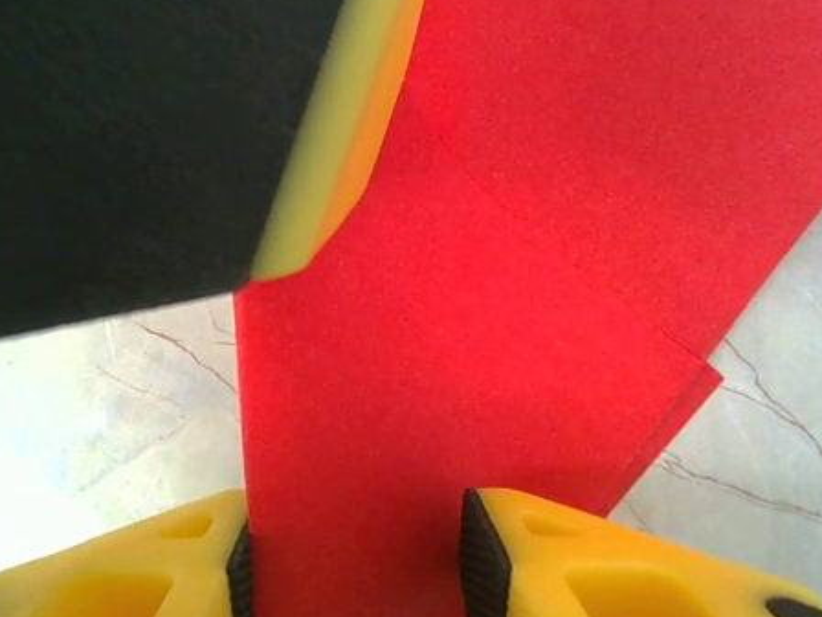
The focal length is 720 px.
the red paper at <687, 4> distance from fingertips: 9 cm
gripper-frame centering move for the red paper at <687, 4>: 5 cm right; 6 cm up
